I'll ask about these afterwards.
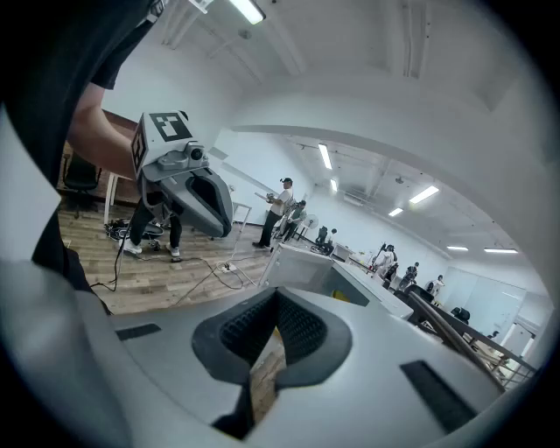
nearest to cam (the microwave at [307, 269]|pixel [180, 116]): pixel [180, 116]
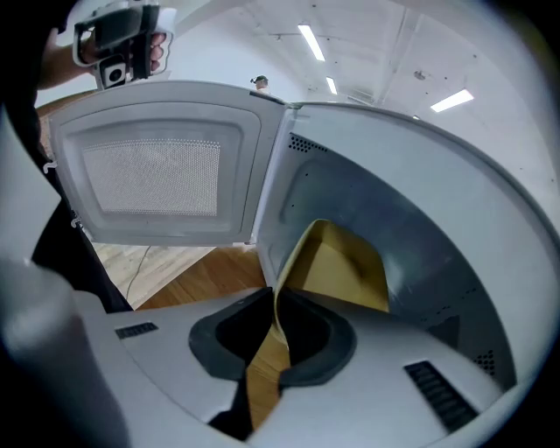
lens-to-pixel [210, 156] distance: 0.4 ft
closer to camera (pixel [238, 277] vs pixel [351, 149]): pixel [351, 149]
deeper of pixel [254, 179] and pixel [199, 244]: pixel [199, 244]
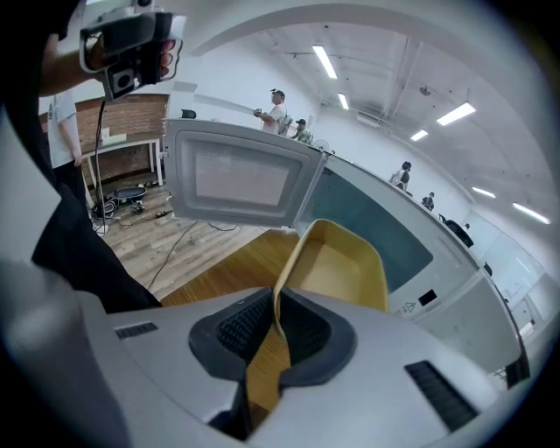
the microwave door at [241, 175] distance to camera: 0.9 ft
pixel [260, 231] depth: 5.1 ft
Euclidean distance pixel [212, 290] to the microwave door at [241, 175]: 0.8 ft
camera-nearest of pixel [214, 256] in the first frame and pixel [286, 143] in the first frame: pixel [214, 256] in the first frame
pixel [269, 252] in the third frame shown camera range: 1.1 ft
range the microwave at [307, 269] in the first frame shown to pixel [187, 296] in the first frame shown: 4.0 ft
